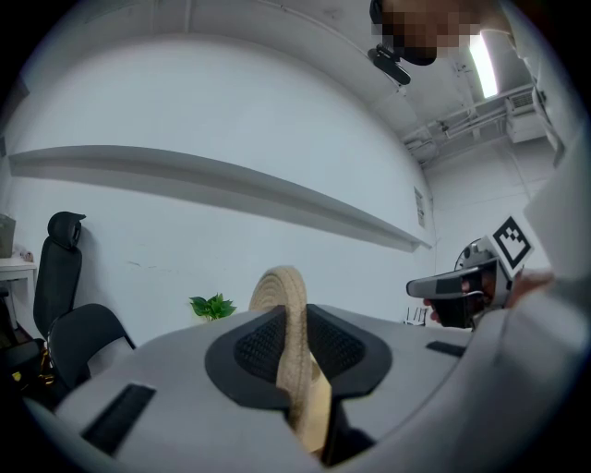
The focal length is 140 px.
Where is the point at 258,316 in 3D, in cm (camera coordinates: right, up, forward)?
(-2.7, -5.7, 9.0)

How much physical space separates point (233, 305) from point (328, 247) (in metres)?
0.680

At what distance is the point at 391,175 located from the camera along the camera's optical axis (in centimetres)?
126.8

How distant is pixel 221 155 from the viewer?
518mm

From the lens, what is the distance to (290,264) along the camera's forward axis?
0.799 m

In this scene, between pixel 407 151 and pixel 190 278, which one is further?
pixel 407 151

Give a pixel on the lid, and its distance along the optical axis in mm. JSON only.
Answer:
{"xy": [294, 325], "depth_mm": 105}

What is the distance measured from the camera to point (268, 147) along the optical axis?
629mm

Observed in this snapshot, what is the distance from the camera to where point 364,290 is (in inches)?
42.34

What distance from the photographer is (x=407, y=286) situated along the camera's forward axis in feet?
0.555

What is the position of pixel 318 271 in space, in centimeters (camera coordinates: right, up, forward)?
(14.2, -22.4, 88.0)

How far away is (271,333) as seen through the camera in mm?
85

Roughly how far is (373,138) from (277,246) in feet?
5.038

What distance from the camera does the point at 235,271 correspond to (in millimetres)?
660

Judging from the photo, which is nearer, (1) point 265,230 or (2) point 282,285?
(2) point 282,285

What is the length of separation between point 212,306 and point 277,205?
0.621 metres

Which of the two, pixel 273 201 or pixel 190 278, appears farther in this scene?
pixel 273 201

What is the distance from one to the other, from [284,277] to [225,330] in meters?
0.074
